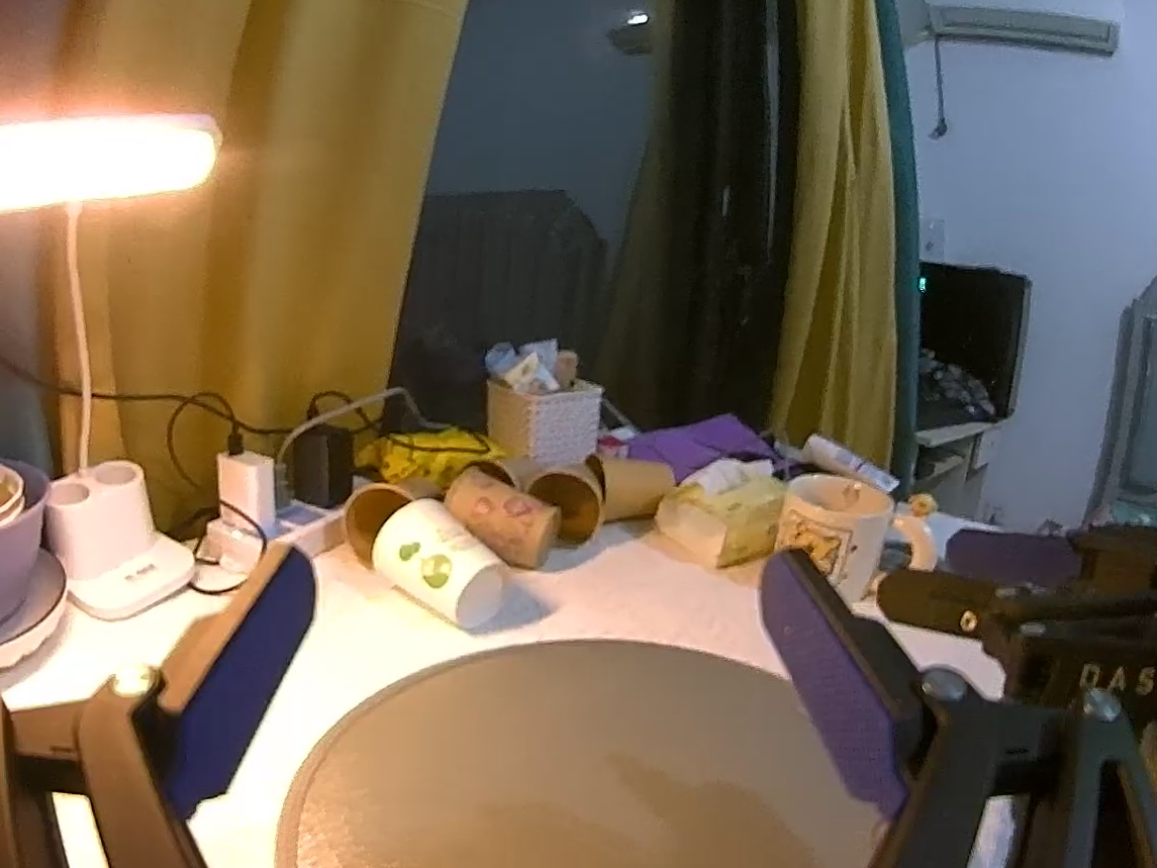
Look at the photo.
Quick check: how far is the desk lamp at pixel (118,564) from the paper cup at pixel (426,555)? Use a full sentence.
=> Measured in 3D, the distance from the desk lamp at pixel (118,564) to the paper cup at pixel (426,555) is 9.3 inches.
